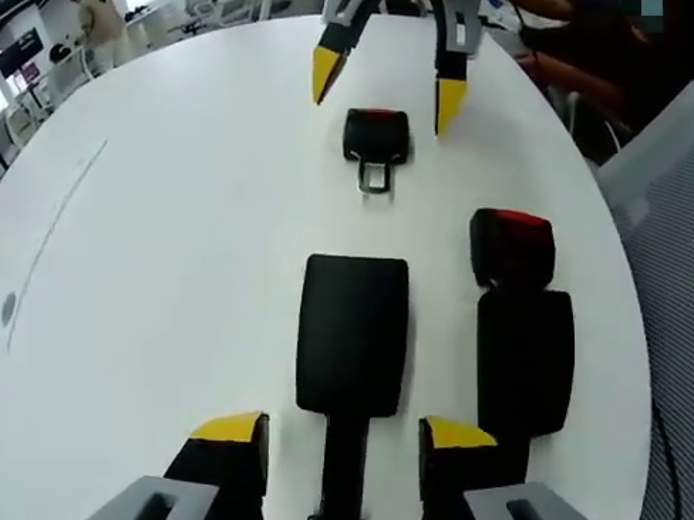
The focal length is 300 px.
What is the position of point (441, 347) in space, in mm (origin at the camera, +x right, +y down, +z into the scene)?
(52, 47, 154)

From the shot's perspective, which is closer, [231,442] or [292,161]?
[231,442]

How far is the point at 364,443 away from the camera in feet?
0.412

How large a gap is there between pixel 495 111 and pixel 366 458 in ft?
1.078

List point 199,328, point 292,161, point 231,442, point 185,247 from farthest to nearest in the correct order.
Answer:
1. point 292,161
2. point 185,247
3. point 199,328
4. point 231,442

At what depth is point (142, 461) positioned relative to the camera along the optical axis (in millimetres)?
118

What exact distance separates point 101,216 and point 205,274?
0.503 ft

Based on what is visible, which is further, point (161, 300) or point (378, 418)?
point (161, 300)

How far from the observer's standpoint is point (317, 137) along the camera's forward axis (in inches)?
9.46

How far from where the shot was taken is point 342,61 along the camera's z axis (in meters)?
0.201

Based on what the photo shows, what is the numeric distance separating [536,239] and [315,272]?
0.419 ft

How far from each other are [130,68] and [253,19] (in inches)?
60.27

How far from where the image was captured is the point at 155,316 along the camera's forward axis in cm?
16.5

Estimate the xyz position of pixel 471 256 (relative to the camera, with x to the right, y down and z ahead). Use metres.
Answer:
(0.077, -0.003, 0.175)

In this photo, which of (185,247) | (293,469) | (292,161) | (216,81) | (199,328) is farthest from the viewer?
(216,81)

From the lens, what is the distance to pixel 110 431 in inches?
4.91

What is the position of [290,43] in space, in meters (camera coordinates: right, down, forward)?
(-0.083, -0.337, 0.371)

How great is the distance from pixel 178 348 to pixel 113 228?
14.2cm

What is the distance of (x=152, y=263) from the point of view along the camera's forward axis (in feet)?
0.605

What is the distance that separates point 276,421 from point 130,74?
0.695 meters

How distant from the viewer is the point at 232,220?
0.199 m

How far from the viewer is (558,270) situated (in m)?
0.174

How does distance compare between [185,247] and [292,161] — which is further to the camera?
[292,161]
